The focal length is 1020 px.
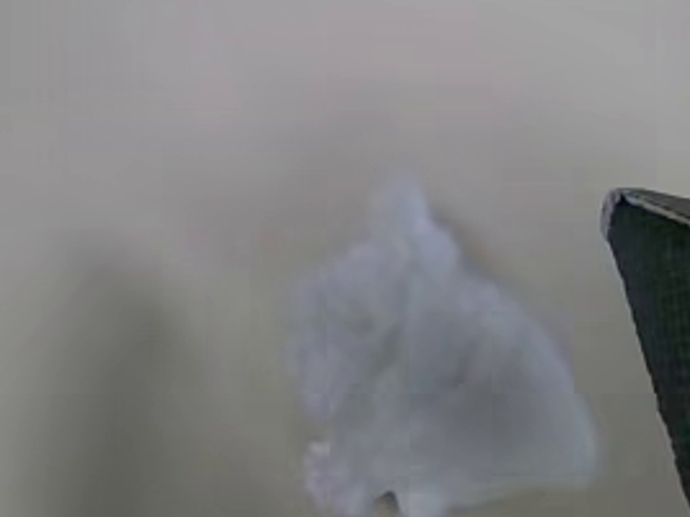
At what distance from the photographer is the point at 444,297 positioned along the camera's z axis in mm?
158

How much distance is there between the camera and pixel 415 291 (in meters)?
0.158

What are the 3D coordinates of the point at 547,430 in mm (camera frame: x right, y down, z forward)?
(26, 23, 146)

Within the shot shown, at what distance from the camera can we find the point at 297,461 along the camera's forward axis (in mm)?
143

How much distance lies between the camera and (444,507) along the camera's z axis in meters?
0.140

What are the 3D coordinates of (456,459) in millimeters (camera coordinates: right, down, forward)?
(14, 27, 144)

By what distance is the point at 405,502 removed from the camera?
0.460 ft

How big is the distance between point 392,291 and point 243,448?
0.034 meters

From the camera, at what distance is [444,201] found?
0.551ft

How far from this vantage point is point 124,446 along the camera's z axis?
0.462ft

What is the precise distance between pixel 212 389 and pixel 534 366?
0.045m

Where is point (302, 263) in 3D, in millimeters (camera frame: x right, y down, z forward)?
(-7, 1, 161)

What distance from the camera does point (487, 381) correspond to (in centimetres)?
15.1

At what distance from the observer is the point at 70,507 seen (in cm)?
13.4
